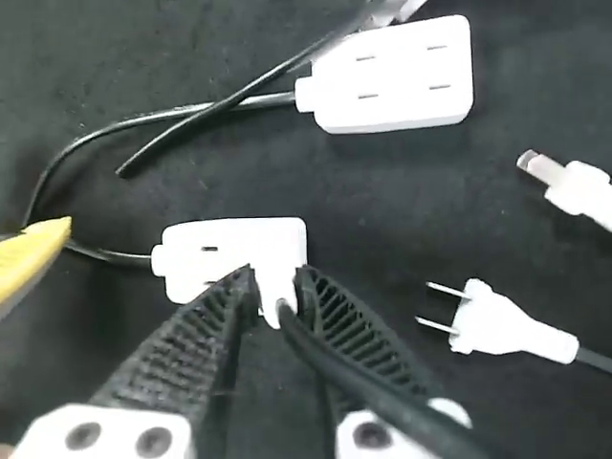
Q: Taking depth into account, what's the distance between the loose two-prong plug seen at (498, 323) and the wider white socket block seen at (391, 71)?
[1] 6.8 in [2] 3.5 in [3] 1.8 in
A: [2]
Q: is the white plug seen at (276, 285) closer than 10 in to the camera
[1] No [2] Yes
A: [2]
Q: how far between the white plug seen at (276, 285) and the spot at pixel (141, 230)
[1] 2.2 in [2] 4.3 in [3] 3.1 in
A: [3]
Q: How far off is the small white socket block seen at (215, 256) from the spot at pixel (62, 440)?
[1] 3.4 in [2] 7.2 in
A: [1]
